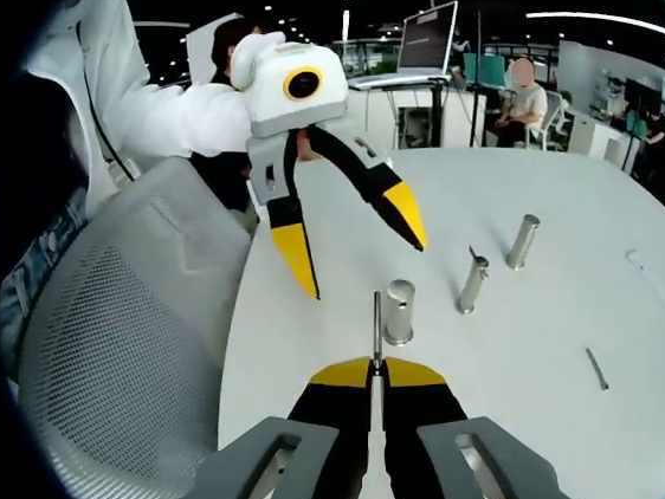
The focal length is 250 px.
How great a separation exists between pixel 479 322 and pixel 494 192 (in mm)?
270

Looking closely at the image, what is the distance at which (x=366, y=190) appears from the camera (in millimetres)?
175

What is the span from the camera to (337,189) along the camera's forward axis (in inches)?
16.52

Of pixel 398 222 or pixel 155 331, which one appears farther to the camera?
pixel 155 331

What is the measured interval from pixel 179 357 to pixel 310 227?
0.24 m

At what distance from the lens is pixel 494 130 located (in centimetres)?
175.0

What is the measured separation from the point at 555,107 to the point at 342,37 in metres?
3.85

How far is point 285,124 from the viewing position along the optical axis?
169 mm

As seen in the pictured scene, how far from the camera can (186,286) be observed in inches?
9.79

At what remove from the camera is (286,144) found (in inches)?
6.96

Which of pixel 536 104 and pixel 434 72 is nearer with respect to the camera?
pixel 434 72

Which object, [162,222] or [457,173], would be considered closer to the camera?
[162,222]

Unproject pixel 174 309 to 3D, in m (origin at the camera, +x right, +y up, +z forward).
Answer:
(-0.171, -0.063, 0.226)

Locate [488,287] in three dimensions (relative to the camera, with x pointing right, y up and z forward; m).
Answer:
(0.157, -0.040, 0.219)

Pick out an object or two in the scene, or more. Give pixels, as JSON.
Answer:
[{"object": "mesh chair", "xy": [114, 349]}, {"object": "held cotter pin", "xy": [378, 325]}]

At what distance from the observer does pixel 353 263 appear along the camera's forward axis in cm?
28.0

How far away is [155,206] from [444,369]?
0.33 metres

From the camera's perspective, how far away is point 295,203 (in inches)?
6.24
